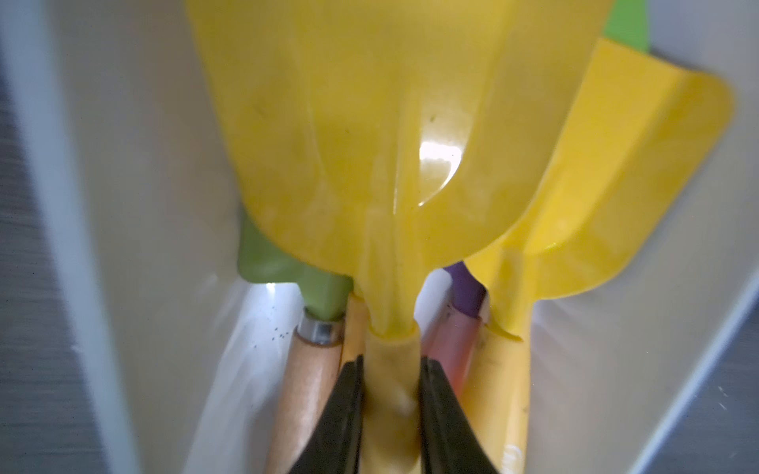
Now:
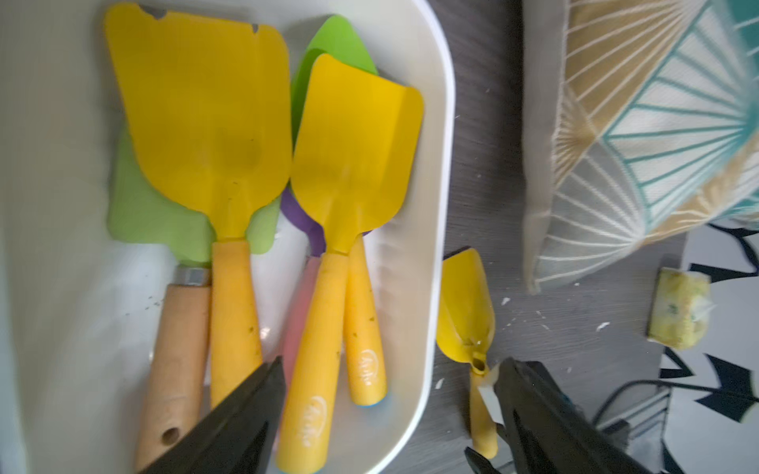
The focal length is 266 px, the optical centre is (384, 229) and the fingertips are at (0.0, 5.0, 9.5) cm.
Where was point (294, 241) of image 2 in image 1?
[434, 279]
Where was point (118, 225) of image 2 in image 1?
[248, 267]
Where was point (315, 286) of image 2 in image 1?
[467, 366]
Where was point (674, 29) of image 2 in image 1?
out of view
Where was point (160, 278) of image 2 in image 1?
[287, 311]
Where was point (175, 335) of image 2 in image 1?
[302, 397]
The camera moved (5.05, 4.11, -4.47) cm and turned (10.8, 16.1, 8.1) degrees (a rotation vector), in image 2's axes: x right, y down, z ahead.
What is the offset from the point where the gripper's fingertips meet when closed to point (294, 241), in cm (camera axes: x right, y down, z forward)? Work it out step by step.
Match in image 1: (434, 279)
Lens distortion: small
Without the rotation = (434, 279) rotated by (-10.8, -16.1, -8.1) degrees = (370, 330)
Disparity in y = 330 - 241 = 89 px
Pixels from centre = 330 - 229 = 101 px
Depth = (focal length · move down - pixels from centre · move ahead) / disparity = (266 · 4.11 - 101 · (-4.47)) / 89 = (1093.26 - (-451.47)) / 89 = 1544.73 / 89 = 17.4 cm
Right of the camera = (x - centre x) · depth / focal length = (294 - 384) · 17.4 / 266 = -5.9 cm
Down from the camera = (y - centre y) · depth / focal length = (241 - 229) · 17.4 / 266 = 0.8 cm
From the fingertips = (right, down, depth) - fingertips = (-5.9, 0.8, 17.4) - (0.0, 5.0, 9.5) = (-5.9, -4.2, 7.9) cm
Would closing now pinch that exact spot? no
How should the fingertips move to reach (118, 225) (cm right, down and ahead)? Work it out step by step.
Match in image 1: (248, 267)
Lens distortion: small
Without the rotation = (248, 267) rotated by (-10.8, -16.1, -8.1) degrees = (135, 367)
Disparity in y = 367 - 225 = 142 px
Pixels from centre = 367 - 229 = 138 px
Depth = (focal length · move down - pixels from centre · move ahead) / disparity = (266 · 4.11 - 138 · (-4.47)) / 142 = (1093.26 - (-616.86)) / 142 = 1710.12 / 142 = 12.0 cm
Right of the camera = (x - centre x) · depth / focal length = (118 - 384) · 12.0 / 266 = -12.0 cm
Down from the camera = (y - centre y) · depth / focal length = (225 - 229) · 12.0 / 266 = -0.2 cm
From the fingertips = (right, down, depth) - fingertips = (-12.0, -0.2, 12.0) - (0.0, 5.0, 9.5) = (-12.0, -5.2, 2.5) cm
Would closing now pinch that exact spot? no
